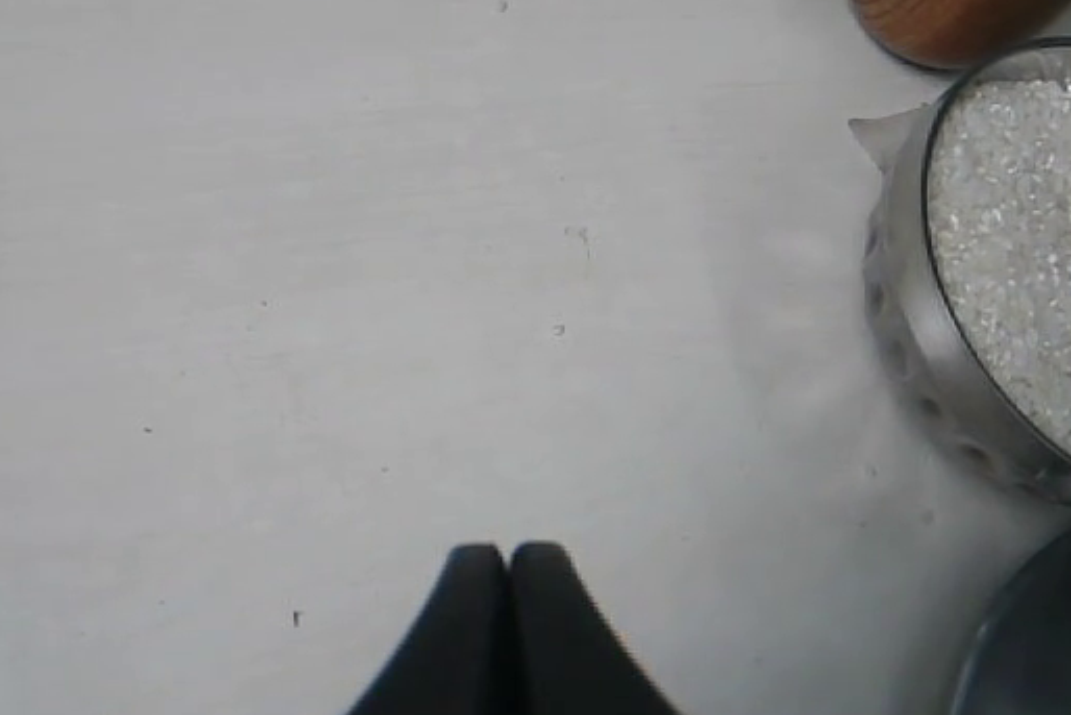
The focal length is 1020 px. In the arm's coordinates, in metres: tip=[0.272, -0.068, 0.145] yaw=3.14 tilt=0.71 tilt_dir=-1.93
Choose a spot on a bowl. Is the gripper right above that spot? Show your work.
Bowl: at (1019, 290)
Where the gripper would land: (327, 645)
Error right in the image ≈ 0.179 m
Error up in the image ≈ 0.094 m
Image right, in the arm's axes = (cos(yaw), sin(yaw)) = (cos(3.14), sin(3.14)) = (-1.000, 0.002)
Image up, in the arm's axes = (-sin(yaw), cos(yaw)) = (-0.002, -1.000)
Move = error right × image right + error up × image up = 0.179 × (-1.000, 0.002) + 0.094 × (-0.002, -1.000) = (-0.179, -0.094) m
Target = tip + move = (0.272, -0.068) + (-0.179, -0.094) = (0.093, -0.162) m
Length of the move = √((-0.179)² + (-0.094)²) = 0.202 m
Lined up (within 0.02 m)? 0.202 ≥ 0.02, so no
